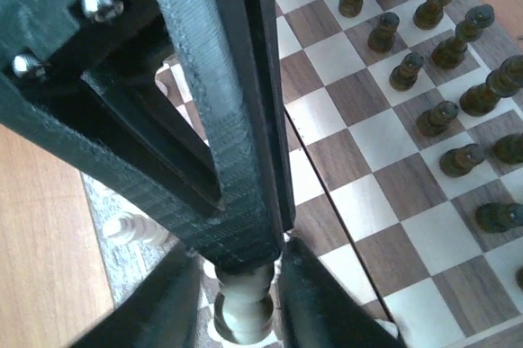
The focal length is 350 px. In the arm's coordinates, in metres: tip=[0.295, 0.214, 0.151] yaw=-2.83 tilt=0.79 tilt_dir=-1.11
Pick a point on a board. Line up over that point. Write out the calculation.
Board: pixel (388, 222)
Spot straight below the gripper: (239, 256)
Error right in the picture ≈ 0.067 m
Error up in the picture ≈ 0.017 m
Picture right, in the arm's axes = (cos(yaw), sin(yaw)) = (cos(-2.83), sin(-2.83)) = (-0.952, -0.307)
Picture up, in the arm's axes = (-sin(yaw), cos(yaw)) = (0.307, -0.952)
Move = error right * picture right + error up * picture up = 0.067 * (-0.952, -0.307) + 0.017 * (0.307, -0.952) = (-0.059, -0.037) m
New position = tip + move = (0.295, 0.214) + (-0.059, -0.037) = (0.236, 0.177) m
Length of the move = sqrt((-0.059)^2 + (-0.037)^2) = 0.070 m
Lined up to begin with (within 0.02 m)? 0.070 >= 0.02, so no
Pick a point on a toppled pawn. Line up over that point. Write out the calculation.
Toppled pawn: pixel (457, 163)
Spot straight below the gripper: (239, 256)
Error right in the picture ≈ 0.101 m
Error up in the picture ≈ 0.046 m
Picture right, in the arm's axes = (cos(yaw), sin(yaw)) = (cos(-2.83), sin(-2.83)) = (-0.952, -0.307)
Picture up, in the arm's axes = (-sin(yaw), cos(yaw)) = (0.307, -0.952)
Move = error right * picture right + error up * picture up = 0.101 * (-0.952, -0.307) + 0.046 * (0.307, -0.952) = (-0.082, -0.075) m
New position = tip + move = (0.295, 0.214) + (-0.082, -0.075) = (0.213, 0.139) m
Length of the move = sqrt((-0.082)^2 + (-0.075)^2) = 0.111 m
Lined up to begin with (within 0.02 m)? 0.111 >= 0.02, so no
